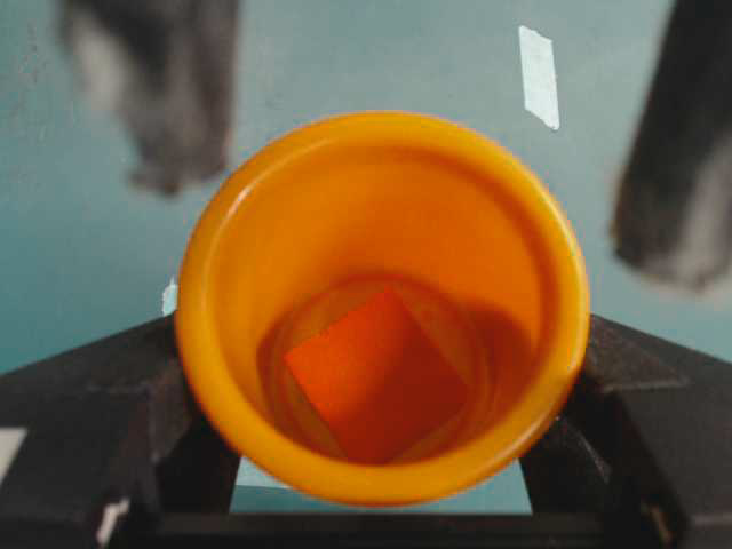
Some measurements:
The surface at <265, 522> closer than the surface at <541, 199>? Yes
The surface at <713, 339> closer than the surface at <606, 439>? No
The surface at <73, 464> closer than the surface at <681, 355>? Yes
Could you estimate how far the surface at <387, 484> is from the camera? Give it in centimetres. It's about 8.9 cm away.
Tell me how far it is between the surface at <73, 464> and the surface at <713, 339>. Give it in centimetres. Close to 20.3 cm.
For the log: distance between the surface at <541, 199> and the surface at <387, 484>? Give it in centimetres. Roughly 4.7 cm.
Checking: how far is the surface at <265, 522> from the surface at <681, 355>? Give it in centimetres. The distance is about 5.9 cm.
